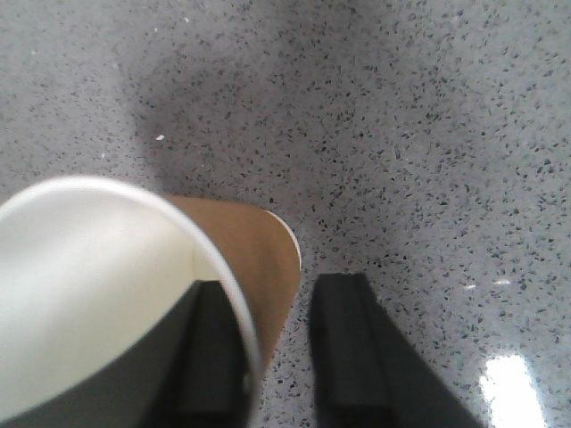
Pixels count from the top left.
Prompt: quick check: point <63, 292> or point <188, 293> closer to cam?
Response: Point <188, 293>.

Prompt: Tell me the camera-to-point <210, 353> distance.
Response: About 3.1 in.

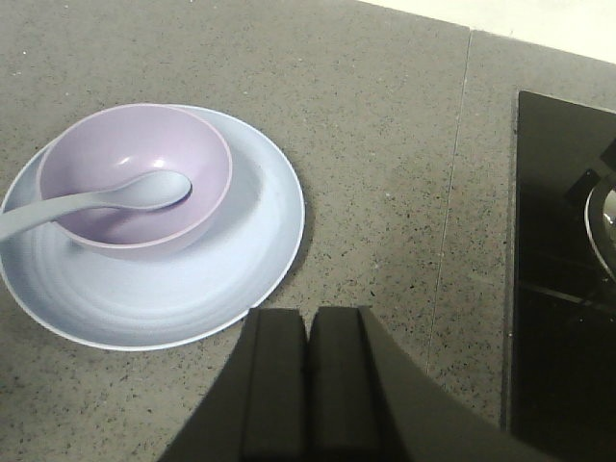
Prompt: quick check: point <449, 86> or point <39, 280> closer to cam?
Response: Point <39, 280>.

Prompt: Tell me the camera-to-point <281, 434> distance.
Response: About 2.7 in.

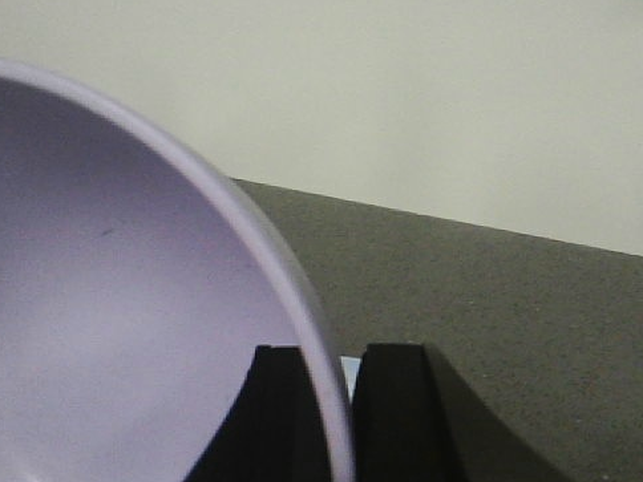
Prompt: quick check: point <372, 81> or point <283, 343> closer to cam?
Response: Point <283, 343>.

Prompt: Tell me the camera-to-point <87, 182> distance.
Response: About 5.6 in.

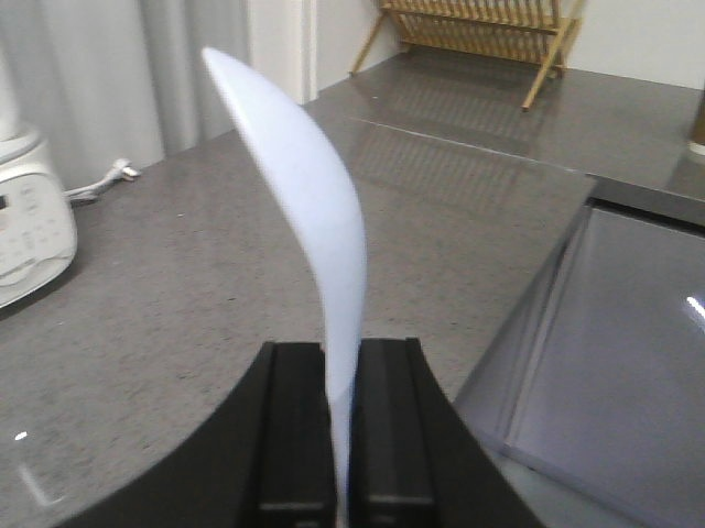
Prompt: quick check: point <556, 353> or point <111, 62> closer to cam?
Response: Point <111, 62>.

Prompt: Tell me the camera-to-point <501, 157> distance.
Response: About 37.0 in.

